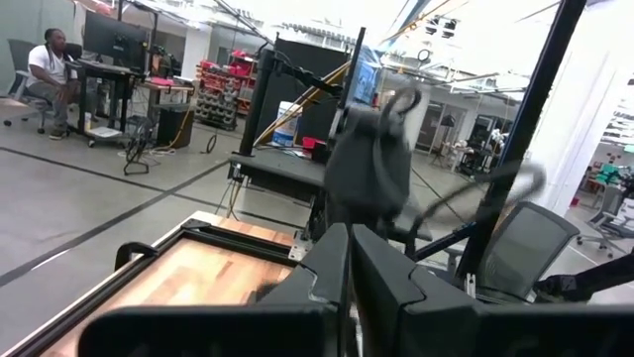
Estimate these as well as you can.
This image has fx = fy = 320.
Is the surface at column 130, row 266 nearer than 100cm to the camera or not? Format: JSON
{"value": true}
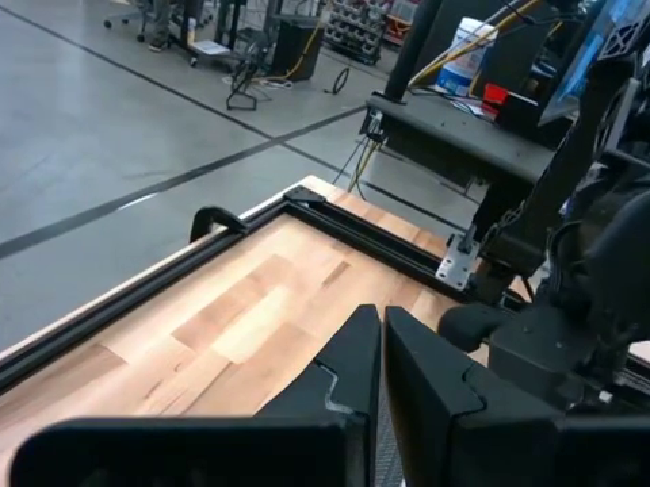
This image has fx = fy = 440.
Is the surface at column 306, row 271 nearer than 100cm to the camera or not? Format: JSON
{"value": true}
